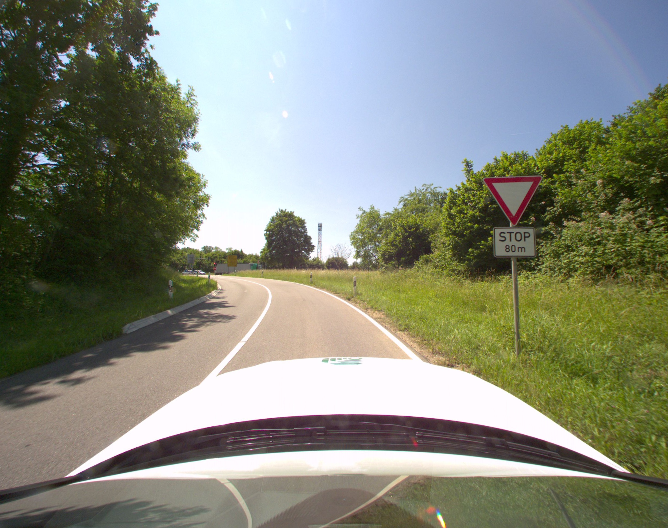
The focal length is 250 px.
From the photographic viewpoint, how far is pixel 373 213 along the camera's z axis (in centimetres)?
3036

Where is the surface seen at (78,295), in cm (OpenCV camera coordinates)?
(-966, 120, 927)

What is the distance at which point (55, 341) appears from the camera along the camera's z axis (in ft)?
15.5

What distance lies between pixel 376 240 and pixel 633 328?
26.4m

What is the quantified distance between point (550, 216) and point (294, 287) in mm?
14278

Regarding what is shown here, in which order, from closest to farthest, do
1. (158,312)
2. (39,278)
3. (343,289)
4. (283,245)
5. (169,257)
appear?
(158,312), (39,278), (343,289), (169,257), (283,245)

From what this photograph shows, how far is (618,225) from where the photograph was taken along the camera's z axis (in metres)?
6.67

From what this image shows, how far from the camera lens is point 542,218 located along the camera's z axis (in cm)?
966

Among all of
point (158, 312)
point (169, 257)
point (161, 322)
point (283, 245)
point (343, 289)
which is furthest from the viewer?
point (283, 245)

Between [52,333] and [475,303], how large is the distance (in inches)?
427

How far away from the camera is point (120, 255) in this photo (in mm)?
12157

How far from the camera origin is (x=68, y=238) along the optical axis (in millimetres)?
9012

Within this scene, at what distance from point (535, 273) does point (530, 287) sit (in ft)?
6.19

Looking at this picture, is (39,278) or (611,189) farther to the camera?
(39,278)

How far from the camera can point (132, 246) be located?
463 inches

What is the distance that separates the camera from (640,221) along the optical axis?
688 centimetres

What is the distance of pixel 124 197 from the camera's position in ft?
32.7

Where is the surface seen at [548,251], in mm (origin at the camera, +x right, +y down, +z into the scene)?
(7017, -373, 8381)

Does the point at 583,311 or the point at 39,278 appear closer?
the point at 583,311

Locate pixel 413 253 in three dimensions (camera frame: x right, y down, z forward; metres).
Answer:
(6.49, -0.78, 21.67)

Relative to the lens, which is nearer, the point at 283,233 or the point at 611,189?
the point at 611,189

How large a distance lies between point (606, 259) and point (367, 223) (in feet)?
79.2

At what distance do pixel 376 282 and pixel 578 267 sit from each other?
10545 mm
